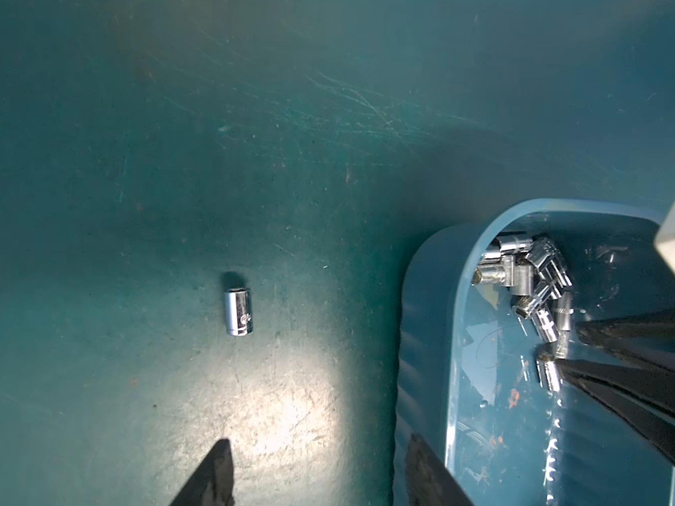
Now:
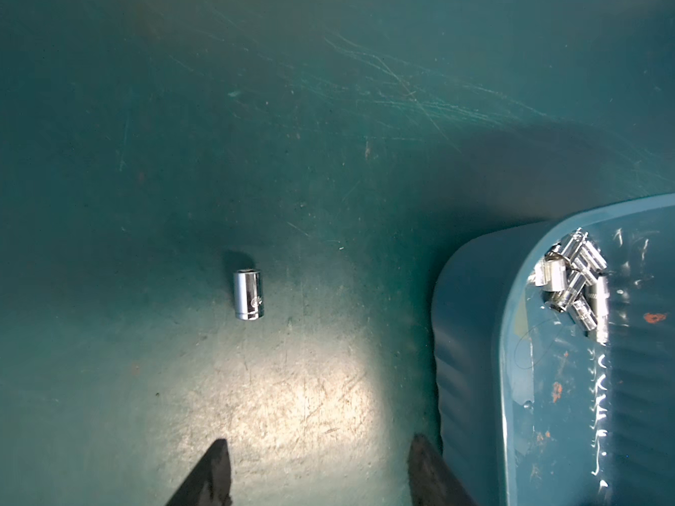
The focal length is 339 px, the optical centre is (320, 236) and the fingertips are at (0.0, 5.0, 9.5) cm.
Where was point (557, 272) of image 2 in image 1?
[525, 277]
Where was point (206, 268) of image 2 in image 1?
[199, 288]
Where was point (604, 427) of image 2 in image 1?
[556, 443]
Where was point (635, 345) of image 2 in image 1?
[592, 361]
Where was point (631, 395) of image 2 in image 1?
[584, 415]
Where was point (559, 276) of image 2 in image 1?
[527, 282]
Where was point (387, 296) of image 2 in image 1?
[370, 310]
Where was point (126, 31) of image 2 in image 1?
[124, 76]
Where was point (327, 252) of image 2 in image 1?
[312, 270]
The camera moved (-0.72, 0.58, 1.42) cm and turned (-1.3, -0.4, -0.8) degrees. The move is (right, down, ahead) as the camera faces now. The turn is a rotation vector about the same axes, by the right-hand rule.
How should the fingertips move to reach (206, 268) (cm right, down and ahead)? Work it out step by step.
In image 1: (199, 288)
Lens distortion: small, but non-square pixels can throw off triangulation
Estimated depth ≈ 15.6 cm
Right of the camera = (x − centre x) × depth / focal length = (206 − 320) × 15.6 / 339 = -5.2 cm
Down from the camera = (y − centre y) × depth / focal length = (268 − 236) × 15.6 / 339 = 1.5 cm
From the fingertips = (right, down, depth) − fingertips = (-5.2, 1.5, 15.6) − (0.0, 5.0, 9.5) = (-5.2, -3.5, 6.1) cm
Between the fingers? no
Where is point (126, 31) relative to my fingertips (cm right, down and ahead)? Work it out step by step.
In image 1: (124, 76)
Lens distortion: small
Without the rotation = (124, 76) rotated by (1.3, 0.4, 0.8) degrees = (127, 64)
Parallax in y = 64 − 31 = 33 px
Pixels from centre = 64 − 236 = -172 px
Depth = (focal length × move down − pixels from centre × move ahead) / parallax = (339 × 0.58 − (-172) × 1.42) / 33 = (196.62 − (-244.24)) / 33 = 440.86 / 33 = 13.4 cm
Right of the camera ≈ -7.7 cm
Down from the camera ≈ -7.6 cm
From the fingertips = (right, down, depth) − fingertips = (-7.7, -7.6, 13.4) − (0.0, 5.0, 9.5) = (-7.7, -12.6, 3.9) cm
Between the fingers? no
